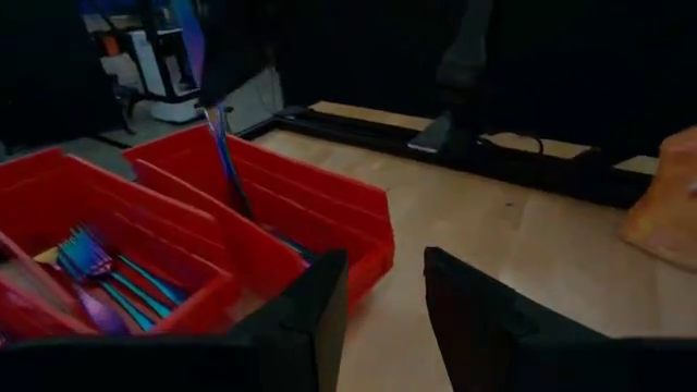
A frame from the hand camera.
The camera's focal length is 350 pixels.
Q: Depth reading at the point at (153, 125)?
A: approx. 3.379 meters
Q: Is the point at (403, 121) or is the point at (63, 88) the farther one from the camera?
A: the point at (63, 88)
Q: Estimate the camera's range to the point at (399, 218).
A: approx. 0.448 meters
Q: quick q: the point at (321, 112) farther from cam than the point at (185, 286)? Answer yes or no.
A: yes
